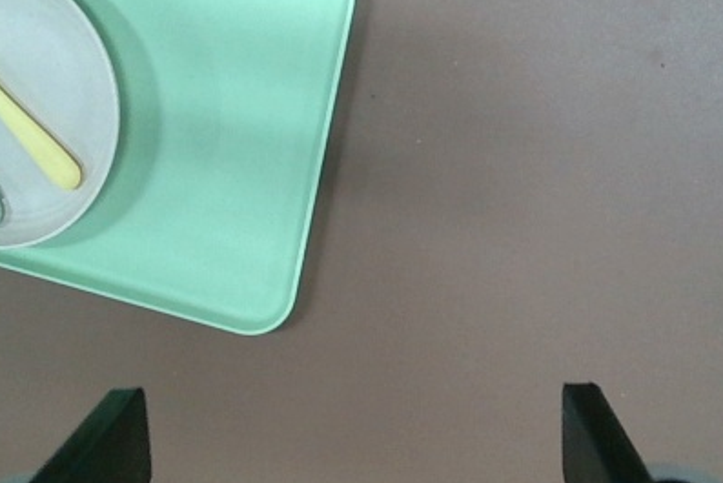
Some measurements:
How far to go forward till I'm level with the plate @ (x=53, y=48)?
=> 32.6 cm ahead.
Looking at the wrist camera feed, what's the up/down separation between the plate @ (x=53, y=48) and the gripper's pointing line?
=> Shift 8.6 cm up to line up.
Exercise: find the lateral displacement from the fingertips to the plate @ (x=53, y=48).
=> About 22.3 cm to the left, I think.
